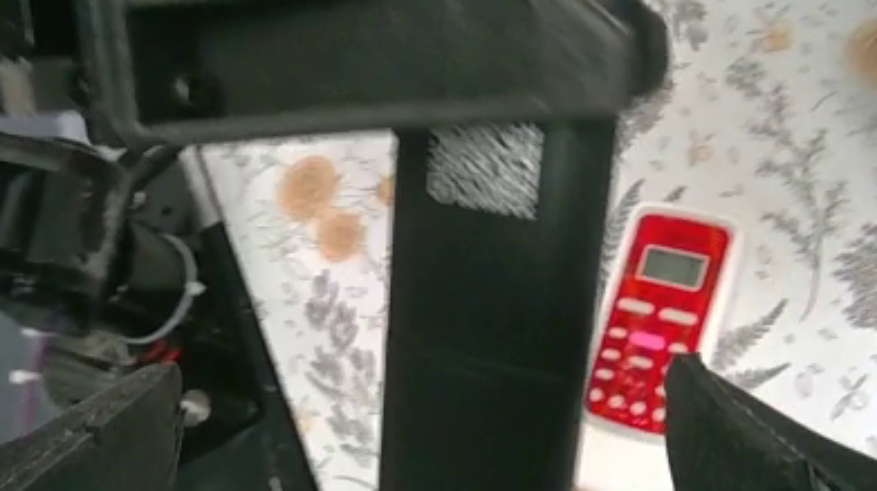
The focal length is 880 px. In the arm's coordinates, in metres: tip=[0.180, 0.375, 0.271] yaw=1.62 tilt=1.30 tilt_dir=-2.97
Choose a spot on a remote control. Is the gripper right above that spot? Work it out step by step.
Remote control: pixel (499, 377)
Spot straight below the gripper: (436, 393)
Error right in the image ≈ 0.012 m
Error up in the image ≈ 0.001 m
Image right, in the arm's axes = (cos(yaw), sin(yaw)) = (cos(1.62), sin(1.62)) = (-0.049, 0.999)
Image up, in the arm's axes = (-sin(yaw), cos(yaw)) = (-0.999, -0.049)
Move = error right · image right + error up · image up = 0.012 · (-0.049, 0.999) + 0.001 · (-0.999, -0.049) = (-0.002, 0.012) m
Goal = tip + move = (0.180, 0.375) + (-0.002, 0.012) = (0.178, 0.387) m
Distance to move = √((-0.002)² + 0.012²) = 0.012 m
Lined up (within 0.02 m)? 0.012 < 0.02, so yes
